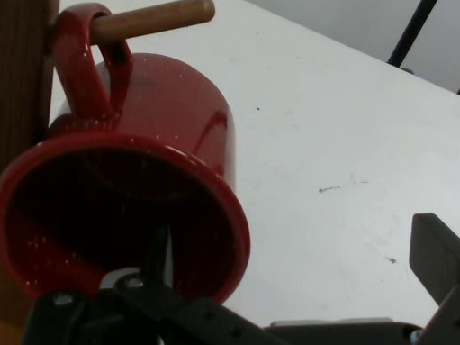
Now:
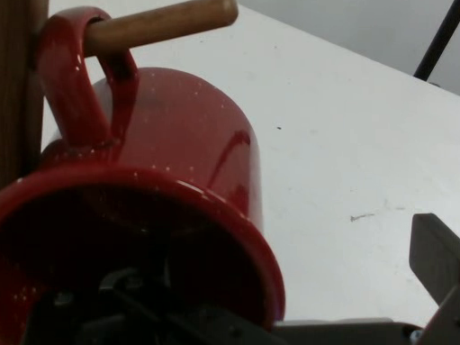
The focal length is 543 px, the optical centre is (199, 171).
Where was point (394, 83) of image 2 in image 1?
[367, 69]
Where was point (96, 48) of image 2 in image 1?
[99, 38]
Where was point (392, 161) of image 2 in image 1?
[360, 141]
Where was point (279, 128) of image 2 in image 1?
[258, 108]
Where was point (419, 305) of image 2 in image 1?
[376, 266]
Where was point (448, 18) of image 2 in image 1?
[420, 8]
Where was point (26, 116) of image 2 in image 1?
[40, 94]
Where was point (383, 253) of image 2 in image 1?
[347, 221]
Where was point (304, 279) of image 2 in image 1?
[275, 242]
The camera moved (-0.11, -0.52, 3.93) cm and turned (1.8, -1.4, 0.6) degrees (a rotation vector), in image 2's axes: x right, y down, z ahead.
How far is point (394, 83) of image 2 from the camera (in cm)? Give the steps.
Same point in image 1: (367, 69)
Lens distortion: small
Corrected for the turn = (367, 69) rotated by (-1.8, 1.4, -0.6) degrees = (380, 84)
Disparity in x = 380 - 394 = -14 px
Pixels from centre = 380 - 199 = 181 px
Depth = (focal length · move right - pixels from centre · move ahead) / disparity = (543 · (-0.11) - 181 · 3.93) / (-14) = (-59.73 - 711.33) / (-14) = -771.06 / (-14) = 55.1 cm
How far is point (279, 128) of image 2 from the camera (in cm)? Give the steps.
Same point in image 1: (258, 108)
Lens distortion: small
Corrected for the turn = (258, 108) rotated by (-1.8, 1.4, -0.6) degrees = (271, 124)
Disparity in x = 271 - 279 = -8 px, too small to triangulate
Depth by eye ≈ 43.6 cm
